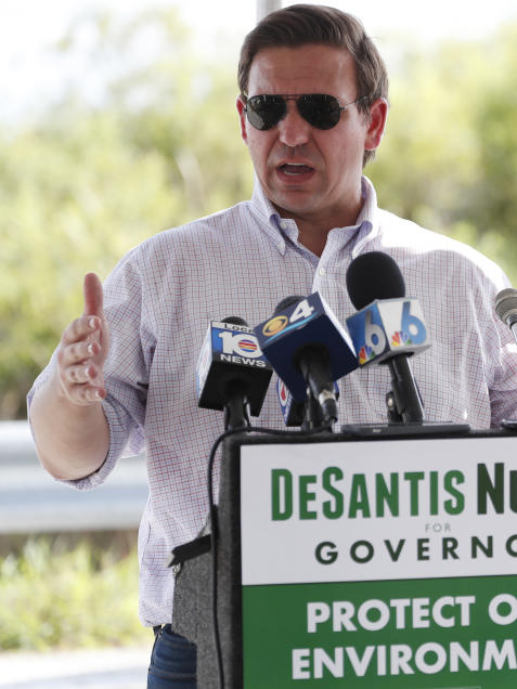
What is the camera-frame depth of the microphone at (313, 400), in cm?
344.7
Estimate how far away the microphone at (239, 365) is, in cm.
346.0
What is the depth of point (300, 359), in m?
3.373
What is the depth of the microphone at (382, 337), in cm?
338.2
